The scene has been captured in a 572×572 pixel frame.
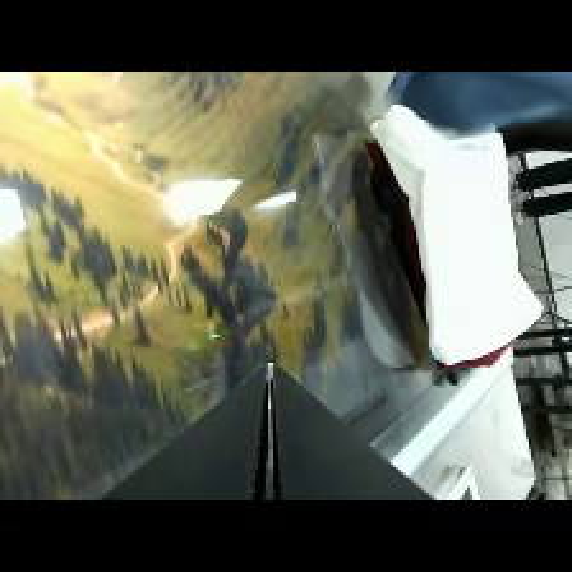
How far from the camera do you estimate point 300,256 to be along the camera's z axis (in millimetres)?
661

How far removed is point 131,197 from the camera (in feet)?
1.59

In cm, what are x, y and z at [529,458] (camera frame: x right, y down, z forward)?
(50.6, 31.4, 118.2)

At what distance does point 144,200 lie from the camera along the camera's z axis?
1.627 ft

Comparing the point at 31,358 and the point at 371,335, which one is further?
the point at 371,335

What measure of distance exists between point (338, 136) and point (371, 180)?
3.16 inches

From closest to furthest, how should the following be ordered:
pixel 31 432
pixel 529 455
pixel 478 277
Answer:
pixel 31 432
pixel 478 277
pixel 529 455

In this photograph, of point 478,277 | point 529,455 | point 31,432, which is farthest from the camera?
point 529,455

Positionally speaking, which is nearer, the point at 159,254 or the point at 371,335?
the point at 159,254

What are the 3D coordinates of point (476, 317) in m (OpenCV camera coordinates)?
(0.271, 0.029, 0.794)

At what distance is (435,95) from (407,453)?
442mm

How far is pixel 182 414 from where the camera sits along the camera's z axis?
1.636ft

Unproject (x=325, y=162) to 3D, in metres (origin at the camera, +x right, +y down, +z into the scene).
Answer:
(0.069, -0.158, 0.726)

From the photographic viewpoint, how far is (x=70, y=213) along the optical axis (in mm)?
439

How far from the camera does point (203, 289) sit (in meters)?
0.54

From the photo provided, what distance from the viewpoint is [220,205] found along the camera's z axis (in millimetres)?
570

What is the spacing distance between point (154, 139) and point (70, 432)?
0.813ft

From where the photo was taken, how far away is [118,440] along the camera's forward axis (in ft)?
1.47

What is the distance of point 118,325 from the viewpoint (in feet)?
1.51

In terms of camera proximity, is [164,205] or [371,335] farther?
[371,335]

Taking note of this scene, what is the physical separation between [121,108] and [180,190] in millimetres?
82

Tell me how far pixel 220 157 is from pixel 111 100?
0.13m

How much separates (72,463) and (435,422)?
570mm
